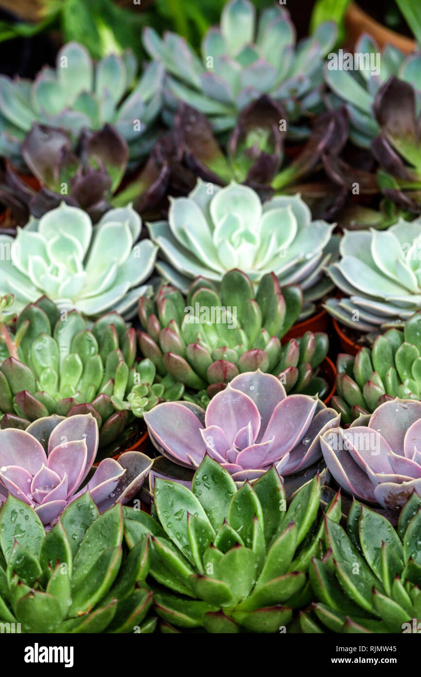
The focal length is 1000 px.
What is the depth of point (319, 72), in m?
0.70
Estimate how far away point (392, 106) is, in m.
0.62
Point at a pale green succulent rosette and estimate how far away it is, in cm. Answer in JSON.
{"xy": [244, 240], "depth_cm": 58.3}
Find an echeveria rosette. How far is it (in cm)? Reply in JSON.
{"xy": [230, 550], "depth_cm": 41.2}
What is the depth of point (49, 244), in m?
0.59
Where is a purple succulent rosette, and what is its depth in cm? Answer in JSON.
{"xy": [244, 428], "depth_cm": 47.4}
